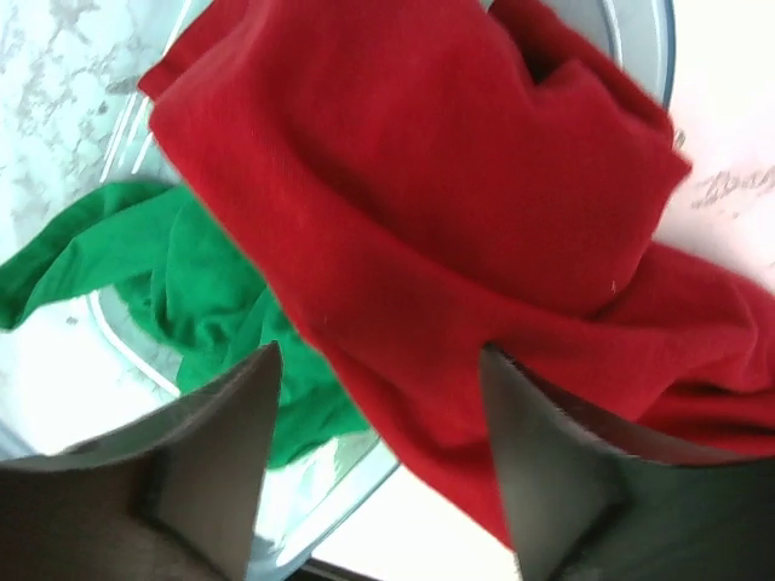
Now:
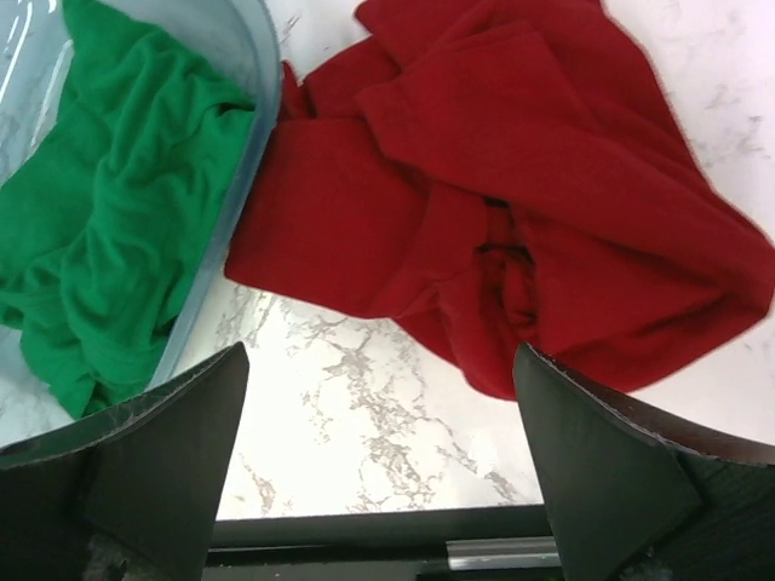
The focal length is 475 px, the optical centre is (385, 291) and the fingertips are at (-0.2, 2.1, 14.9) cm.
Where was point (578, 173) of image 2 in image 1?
out of view
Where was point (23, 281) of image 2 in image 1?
[193, 332]
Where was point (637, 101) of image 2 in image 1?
out of view
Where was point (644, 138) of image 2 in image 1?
out of view
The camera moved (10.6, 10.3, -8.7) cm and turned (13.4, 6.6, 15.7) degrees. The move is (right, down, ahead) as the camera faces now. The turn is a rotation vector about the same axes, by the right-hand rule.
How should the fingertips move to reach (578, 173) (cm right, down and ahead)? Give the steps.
In image 1: out of view, so can't triangulate
Depth ≈ 25.2 cm
Right of the camera = (x - centre x) * depth / focal length = (578 - 385) * 25.2 / 475 = 10.2 cm
Down from the camera = (y - centre y) * depth / focal length = (173 - 291) * 25.2 / 475 = -6.3 cm
From the fingertips = (right, down, depth) - fingertips = (10.2, -6.3, 25.2) - (-0.2, 2.1, 14.9) = (10.4, -8.4, 10.3) cm
Between the fingers? no
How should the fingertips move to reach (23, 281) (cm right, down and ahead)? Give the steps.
In image 1: (193, 332)
Lens distortion: small
With the camera's turn undone = (193, 332) rotated by (-13.4, -6.6, -15.7) degrees = (148, 519)
Parallax in y = 519 - 281 = 238 px
Pixels from centre = 519 - 291 = 228 px
Depth = (focal length * move down - pixels from centre * move ahead) / parallax = (475 * 10.3 - 228 * (-8.7)) / 238 = (4892.5 - (-1983.6)) / 238 = 6876.1 / 238 = 28.9 cm
Right of the camera ≈ -22.3 cm
Down from the camera ≈ -0.6 cm
From the fingertips = (right, down, depth) - fingertips = (-22.3, -0.6, 28.9) - (-0.2, 2.1, 14.9) = (-22.1, -2.7, 14.0) cm
Between the fingers? no
